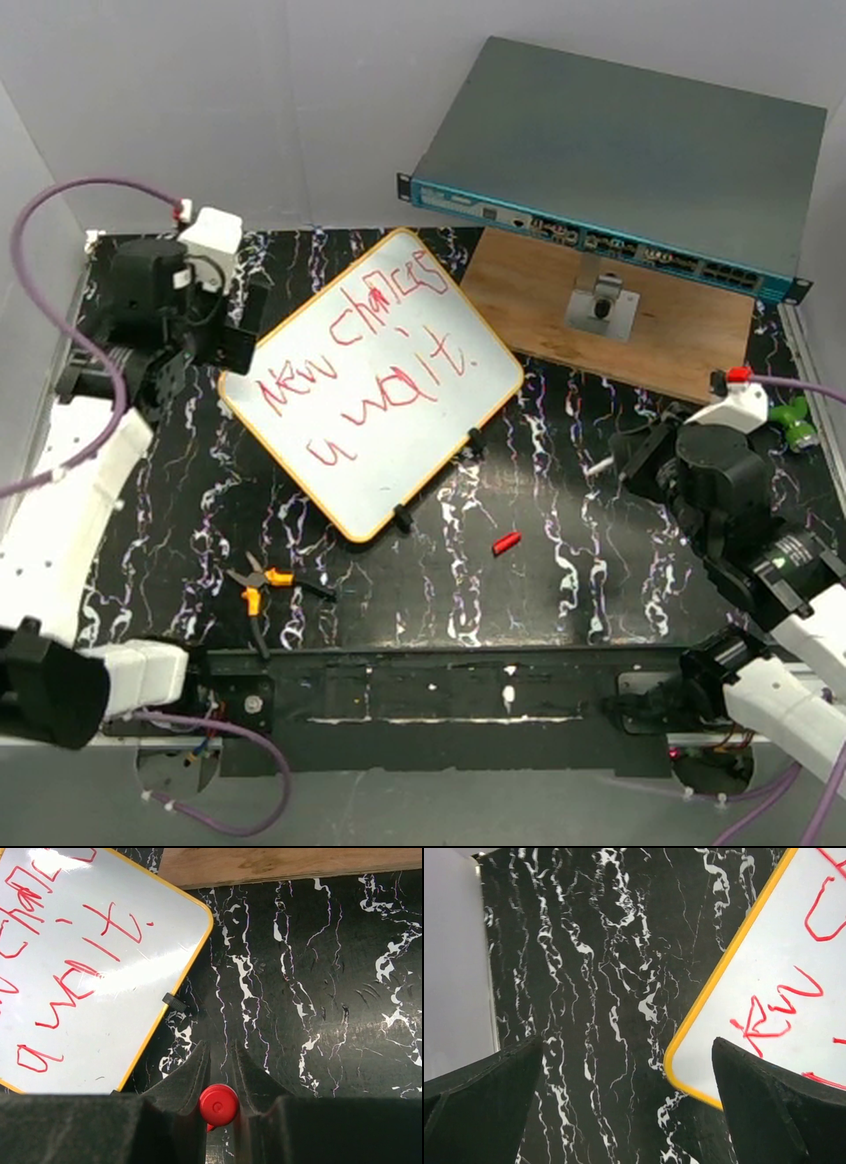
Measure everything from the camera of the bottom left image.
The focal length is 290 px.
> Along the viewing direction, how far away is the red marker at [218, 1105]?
Close to 92 mm.
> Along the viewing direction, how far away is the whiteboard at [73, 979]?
Close to 383 mm.
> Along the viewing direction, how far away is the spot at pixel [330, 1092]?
Close to 280 mm.
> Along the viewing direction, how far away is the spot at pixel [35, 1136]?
Close to 31 mm.
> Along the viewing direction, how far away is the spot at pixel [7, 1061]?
Close to 404 mm.
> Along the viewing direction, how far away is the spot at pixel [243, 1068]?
Close to 104 mm.
